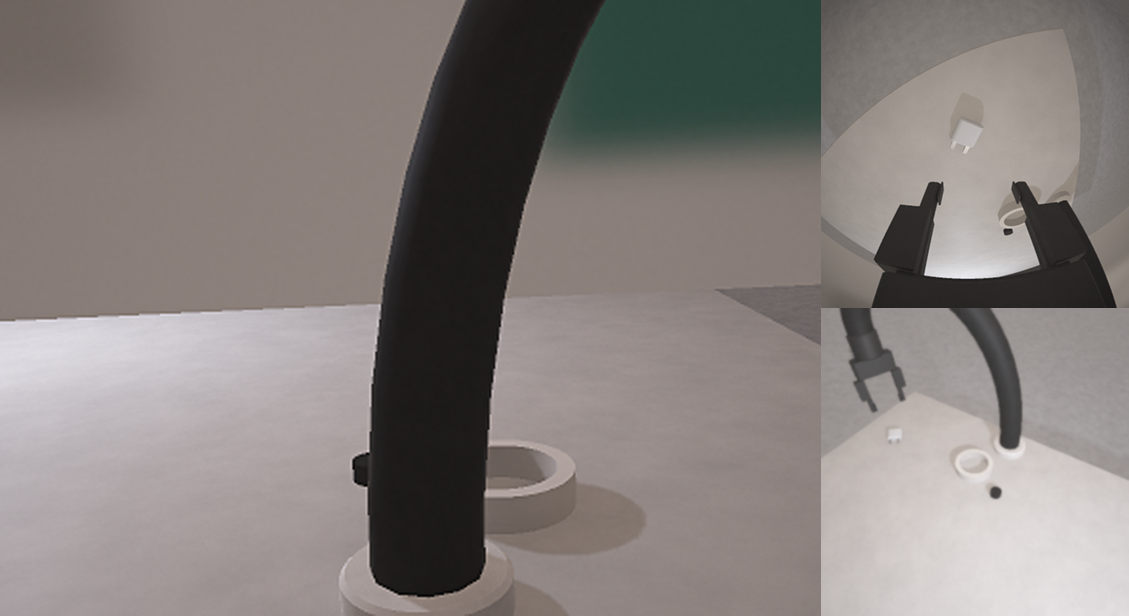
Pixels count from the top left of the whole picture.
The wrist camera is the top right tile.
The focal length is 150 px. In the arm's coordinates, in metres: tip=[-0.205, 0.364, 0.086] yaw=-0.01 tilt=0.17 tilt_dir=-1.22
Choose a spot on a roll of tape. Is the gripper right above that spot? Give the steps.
Roll of tape: pixel (1008, 210)
Spot straight below the gripper: (970, 138)
Error right in the image ≈ 0.092 m
Error up in the image ≈ -0.183 m
Image right, in the arm's axes = (cos(yaw), sin(yaw)) = (cos(-0.01), sin(-0.01)) = (1.000, -0.010)
Image up, in the arm's axes = (-sin(yaw), cos(yaw)) = (0.010, 1.000)
Move = error right · image right + error up · image up = 0.092 · (1.000, -0.010) + (-0.183) · (0.010, 1.000) = (0.090, -0.184) m
Goal = tip + move = (-0.205, 0.364) + (0.090, -0.184) = (-0.115, 0.180) m
Length of the move = √(0.090² + (-0.184)²) = 0.205 m
Lined up (within 0.02 m)? 0.205 ≥ 0.02, so no
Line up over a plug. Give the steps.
Plug: pixel (966, 133)
Spot straight below the gripper: (970, 138)
Error right in the image ≈ -0.006 m
Error up in the image ≈ 0.009 m
Image right, in the arm's axes = (cos(yaw), sin(yaw)) = (cos(-0.01), sin(-0.01)) = (1.000, -0.010)
Image up, in the arm's axes = (-sin(yaw), cos(yaw)) = (0.010, 1.000)
Move = error right · image right + error up · image up = -0.006 · (1.000, -0.010) + 0.009 · (0.010, 1.000) = (-0.006, 0.009) m
Goal = tip + move = (-0.205, 0.364) + (-0.006, 0.009) = (-0.211, 0.373) m
Length of the move = √((-0.006)² + 0.009²) = 0.011 m
Already lined up (within 0.02 m)? 0.011 < 0.02, so yes
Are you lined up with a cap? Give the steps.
Cap: pixel (1007, 231)
Spot straight below the gripper: (970, 138)
Error right in the image ≈ 0.118 m
Error up in the image ≈ -0.308 m
Image right, in the arm's axes = (cos(yaw), sin(yaw)) = (cos(-0.01), sin(-0.01)) = (1.000, -0.010)
Image up, in the arm's axes = (-sin(yaw), cos(yaw)) = (0.010, 1.000)
Move = error right · image right + error up · image up = 0.118 · (1.000, -0.010) + (-0.308) · (0.010, 1.000) = (0.115, -0.309) m
Goal = tip + move = (-0.205, 0.364) + (0.115, -0.309) = (-0.090, 0.055) m
Length of the move = √(0.115² + (-0.309)²) = 0.330 m
Lined up (within 0.02 m)? 0.330 ≥ 0.02, so no
